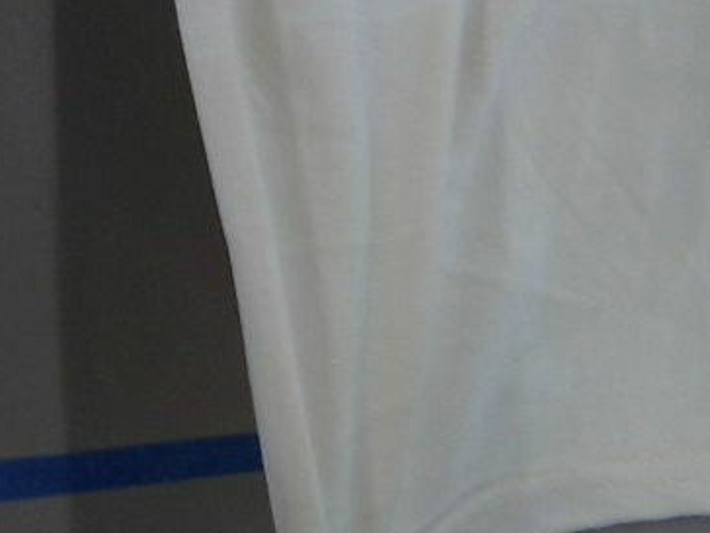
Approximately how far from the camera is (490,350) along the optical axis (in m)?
0.24

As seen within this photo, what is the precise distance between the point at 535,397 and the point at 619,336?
0.03 metres

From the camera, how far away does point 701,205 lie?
25.7 centimetres

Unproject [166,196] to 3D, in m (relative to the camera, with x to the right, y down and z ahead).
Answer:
(-0.045, -0.017, 0.212)

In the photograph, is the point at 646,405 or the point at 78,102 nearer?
the point at 78,102

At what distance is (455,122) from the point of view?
0.23 metres

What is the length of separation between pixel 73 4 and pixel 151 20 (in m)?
0.02

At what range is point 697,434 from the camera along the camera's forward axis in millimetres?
262

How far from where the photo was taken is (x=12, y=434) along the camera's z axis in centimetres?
20.7

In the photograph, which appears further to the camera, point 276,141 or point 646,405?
point 646,405

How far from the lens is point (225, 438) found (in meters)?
0.22

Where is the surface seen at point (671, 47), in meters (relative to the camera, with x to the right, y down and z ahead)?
(0.083, -0.058, 0.250)

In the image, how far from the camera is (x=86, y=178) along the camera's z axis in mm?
206

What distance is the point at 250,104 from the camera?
0.21 m

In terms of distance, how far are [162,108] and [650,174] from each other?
131 mm

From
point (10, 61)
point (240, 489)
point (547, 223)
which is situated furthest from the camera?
point (547, 223)

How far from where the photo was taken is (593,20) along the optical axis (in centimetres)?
24.2

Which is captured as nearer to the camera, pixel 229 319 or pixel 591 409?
pixel 229 319

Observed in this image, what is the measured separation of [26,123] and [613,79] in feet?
0.49

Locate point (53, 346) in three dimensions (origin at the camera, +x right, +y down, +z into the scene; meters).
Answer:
(-0.071, 0.019, 0.208)

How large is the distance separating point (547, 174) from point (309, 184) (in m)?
0.07

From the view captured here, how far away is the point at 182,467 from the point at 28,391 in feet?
0.14

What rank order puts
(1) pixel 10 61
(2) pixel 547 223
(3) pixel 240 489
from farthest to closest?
(2) pixel 547 223 → (3) pixel 240 489 → (1) pixel 10 61
